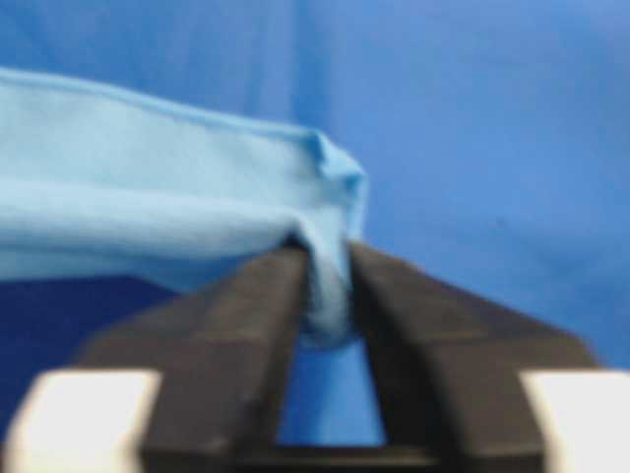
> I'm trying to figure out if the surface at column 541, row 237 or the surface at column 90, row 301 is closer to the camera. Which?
surface at column 90, row 301
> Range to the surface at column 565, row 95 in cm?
29.4
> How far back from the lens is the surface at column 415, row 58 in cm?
27.9
